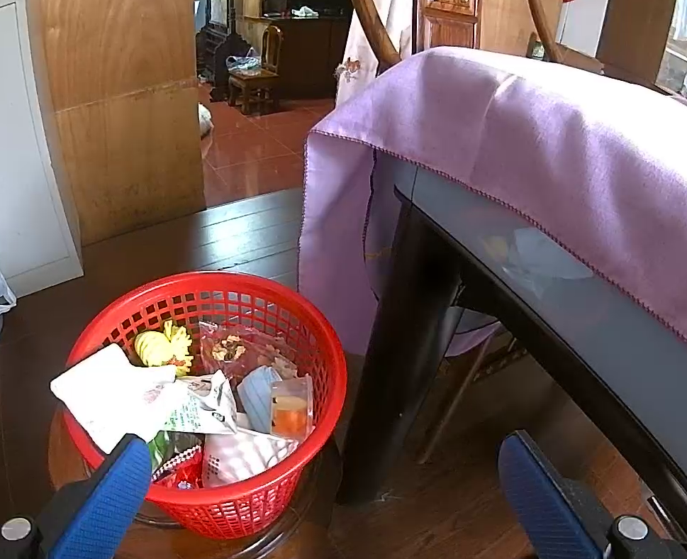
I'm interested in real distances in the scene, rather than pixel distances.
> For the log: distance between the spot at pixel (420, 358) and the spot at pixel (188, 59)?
Best guess: 1372 millimetres.
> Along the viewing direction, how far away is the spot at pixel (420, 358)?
Close to 463 millimetres.
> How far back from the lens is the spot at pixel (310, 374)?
Roughly 344 millimetres.
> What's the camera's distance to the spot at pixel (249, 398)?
That's 352 millimetres.
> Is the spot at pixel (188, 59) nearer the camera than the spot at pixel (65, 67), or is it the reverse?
The spot at pixel (65, 67) is closer to the camera.
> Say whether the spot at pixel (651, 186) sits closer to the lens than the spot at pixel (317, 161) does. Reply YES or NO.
YES
